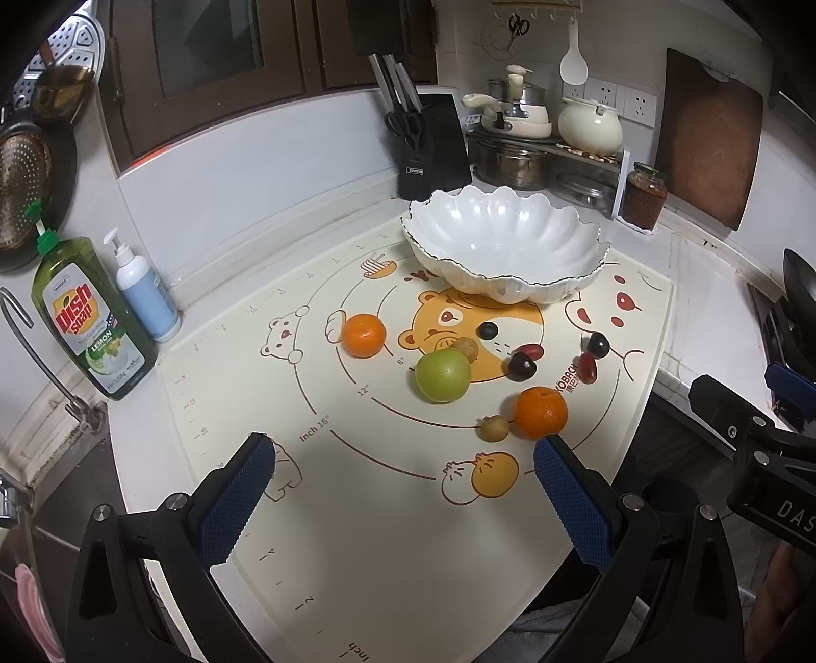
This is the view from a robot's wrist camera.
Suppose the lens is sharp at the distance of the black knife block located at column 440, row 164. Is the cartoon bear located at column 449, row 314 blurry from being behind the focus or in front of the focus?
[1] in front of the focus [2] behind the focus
1

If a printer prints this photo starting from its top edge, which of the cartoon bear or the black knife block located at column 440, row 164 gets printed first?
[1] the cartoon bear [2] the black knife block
2

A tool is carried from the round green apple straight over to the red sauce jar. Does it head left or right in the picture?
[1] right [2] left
1

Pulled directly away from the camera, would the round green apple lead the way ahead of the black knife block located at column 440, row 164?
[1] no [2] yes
1

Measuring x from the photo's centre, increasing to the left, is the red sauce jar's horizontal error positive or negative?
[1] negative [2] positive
1

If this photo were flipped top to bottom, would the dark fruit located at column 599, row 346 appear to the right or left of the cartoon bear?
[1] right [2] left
1

